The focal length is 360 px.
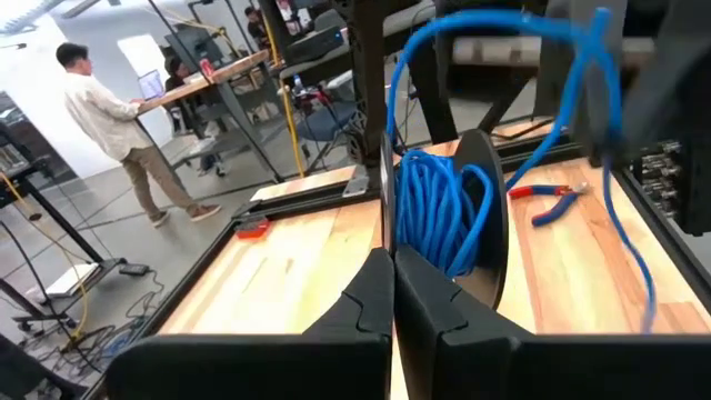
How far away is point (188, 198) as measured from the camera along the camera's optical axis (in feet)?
10.38

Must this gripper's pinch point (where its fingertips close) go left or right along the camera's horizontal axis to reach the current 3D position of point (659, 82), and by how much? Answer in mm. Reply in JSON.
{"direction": "right", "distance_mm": 96}

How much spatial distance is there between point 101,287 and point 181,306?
2.68m

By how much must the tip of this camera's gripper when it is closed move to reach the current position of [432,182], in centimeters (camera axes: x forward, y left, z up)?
(1.9, -1.6, 2.6)

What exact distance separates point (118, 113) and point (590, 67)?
3199mm

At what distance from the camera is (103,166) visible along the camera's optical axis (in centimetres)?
498.3

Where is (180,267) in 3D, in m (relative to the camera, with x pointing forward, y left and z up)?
(2.514, 1.249, -0.448)

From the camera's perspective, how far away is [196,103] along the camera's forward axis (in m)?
3.50

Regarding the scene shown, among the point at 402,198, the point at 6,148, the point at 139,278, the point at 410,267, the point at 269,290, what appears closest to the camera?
the point at 410,267

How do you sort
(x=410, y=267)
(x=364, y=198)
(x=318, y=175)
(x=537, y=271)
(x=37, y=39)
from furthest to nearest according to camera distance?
1. (x=37, y=39)
2. (x=318, y=175)
3. (x=364, y=198)
4. (x=537, y=271)
5. (x=410, y=267)

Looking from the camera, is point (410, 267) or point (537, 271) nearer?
point (410, 267)

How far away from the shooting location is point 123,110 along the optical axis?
8.762 feet

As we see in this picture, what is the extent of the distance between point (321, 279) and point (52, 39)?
594.1cm

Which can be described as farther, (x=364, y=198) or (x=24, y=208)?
(x=24, y=208)

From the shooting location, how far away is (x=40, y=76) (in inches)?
178.08

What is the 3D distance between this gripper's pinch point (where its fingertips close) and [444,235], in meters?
0.03

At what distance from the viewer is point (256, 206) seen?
2.833 ft

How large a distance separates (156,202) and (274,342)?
4.22 meters

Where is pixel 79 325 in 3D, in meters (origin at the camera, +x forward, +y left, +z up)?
(2.351, 1.845, -0.804)

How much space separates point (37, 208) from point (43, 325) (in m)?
0.84

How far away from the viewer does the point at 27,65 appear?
4446 mm

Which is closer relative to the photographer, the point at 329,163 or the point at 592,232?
the point at 592,232

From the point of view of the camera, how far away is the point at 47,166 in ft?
7.57

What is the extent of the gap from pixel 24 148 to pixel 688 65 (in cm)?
304.1

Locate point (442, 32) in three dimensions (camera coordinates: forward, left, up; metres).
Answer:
(0.200, -0.047, 0.095)

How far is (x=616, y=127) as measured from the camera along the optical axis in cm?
11.8

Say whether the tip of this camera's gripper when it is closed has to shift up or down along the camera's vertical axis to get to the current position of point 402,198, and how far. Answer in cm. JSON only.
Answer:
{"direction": "up", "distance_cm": 2.1}
